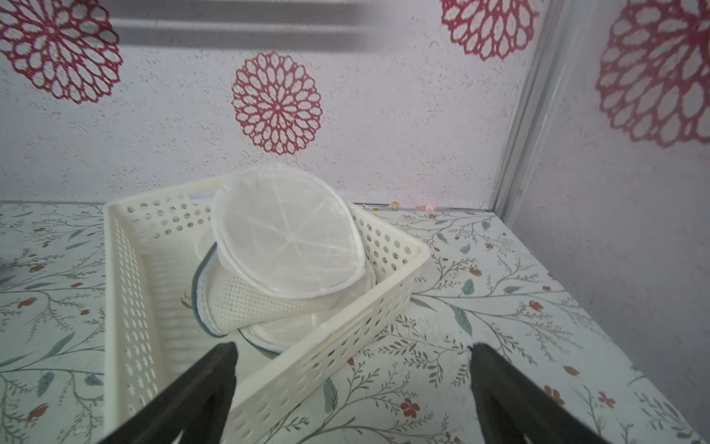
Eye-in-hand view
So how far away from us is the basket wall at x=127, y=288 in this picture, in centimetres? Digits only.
23.7

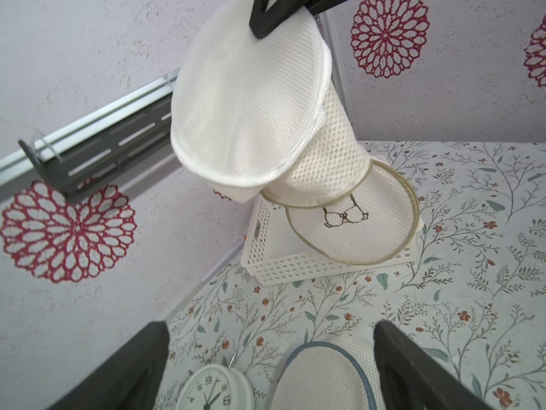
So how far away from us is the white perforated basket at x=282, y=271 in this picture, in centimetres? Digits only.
47.6

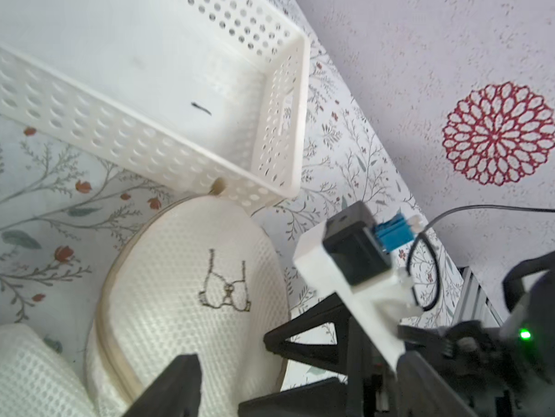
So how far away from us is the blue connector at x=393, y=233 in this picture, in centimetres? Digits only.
16.4

